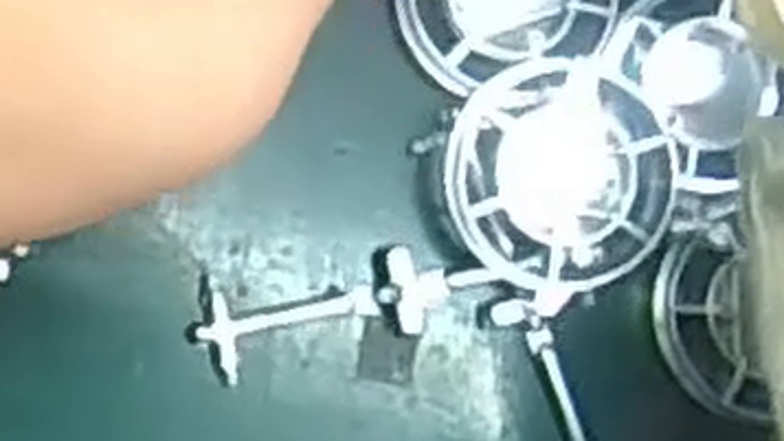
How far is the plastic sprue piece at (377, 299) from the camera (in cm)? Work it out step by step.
Endpoints: (186, 334), (495, 284)
True size ≈ 5.3 cm
Apparent size = √((495 - 186)² + (334 - 284)²) = 313 px
Focal length ≈ 1600 px
Depth = focal length × true size / apparent size = 1600 × 5.3 / 313 = 27.1 cm
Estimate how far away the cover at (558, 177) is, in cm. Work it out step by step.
Endpoints: (437, 175), (680, 175)
True size ≈ 4.2 cm
Apparent size = 680 - 437 = 243 px
Depth = focal length × true size / apparent size = 1600 × 4.2 / 243 = 27.7 cm
